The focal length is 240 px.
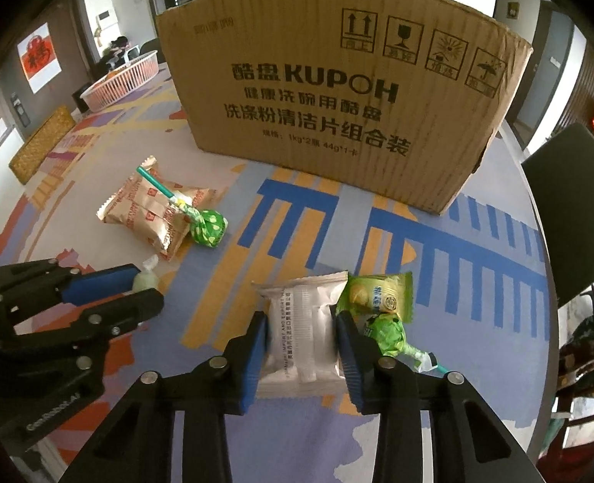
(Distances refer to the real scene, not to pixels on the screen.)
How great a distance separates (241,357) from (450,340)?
0.124 metres

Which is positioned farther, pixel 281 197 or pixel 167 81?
pixel 167 81

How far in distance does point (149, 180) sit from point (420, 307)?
201 mm

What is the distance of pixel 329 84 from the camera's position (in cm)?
11.1

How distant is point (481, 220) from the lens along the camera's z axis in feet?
0.529

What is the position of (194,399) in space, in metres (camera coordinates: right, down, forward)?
(-0.032, 0.047, 0.056)

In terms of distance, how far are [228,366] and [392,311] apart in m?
0.088

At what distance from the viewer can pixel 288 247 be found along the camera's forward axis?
15.5cm

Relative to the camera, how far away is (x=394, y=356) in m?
0.103

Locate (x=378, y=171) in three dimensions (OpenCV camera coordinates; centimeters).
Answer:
(5.6, -4.9, 15.3)

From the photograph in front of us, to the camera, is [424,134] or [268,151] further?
[268,151]

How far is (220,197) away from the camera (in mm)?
181

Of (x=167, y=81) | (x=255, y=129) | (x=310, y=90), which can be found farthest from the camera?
(x=167, y=81)

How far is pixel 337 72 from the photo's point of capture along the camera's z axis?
102 millimetres

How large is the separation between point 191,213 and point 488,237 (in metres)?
0.226

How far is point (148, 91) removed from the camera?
377 mm

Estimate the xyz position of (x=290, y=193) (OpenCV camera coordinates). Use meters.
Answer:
(-0.005, -0.036, 0.179)

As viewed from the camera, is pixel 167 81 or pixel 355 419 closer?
pixel 355 419

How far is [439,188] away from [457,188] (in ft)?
0.044

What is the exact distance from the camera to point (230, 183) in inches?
7.43

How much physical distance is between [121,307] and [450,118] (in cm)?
19.5

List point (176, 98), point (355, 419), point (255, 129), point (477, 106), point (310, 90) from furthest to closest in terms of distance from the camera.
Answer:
point (176, 98)
point (255, 129)
point (310, 90)
point (355, 419)
point (477, 106)

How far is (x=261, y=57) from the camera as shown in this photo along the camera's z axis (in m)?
0.108
